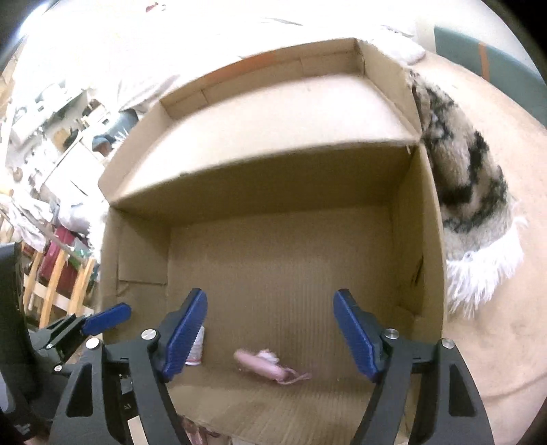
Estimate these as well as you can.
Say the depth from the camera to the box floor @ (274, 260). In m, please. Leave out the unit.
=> 0.206
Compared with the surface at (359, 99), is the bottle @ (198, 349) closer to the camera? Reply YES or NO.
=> NO.
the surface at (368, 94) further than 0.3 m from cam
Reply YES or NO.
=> NO.
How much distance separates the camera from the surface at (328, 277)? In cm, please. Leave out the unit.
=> 18.6
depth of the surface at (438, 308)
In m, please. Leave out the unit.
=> 0.074
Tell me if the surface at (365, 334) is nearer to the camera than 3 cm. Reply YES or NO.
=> NO.
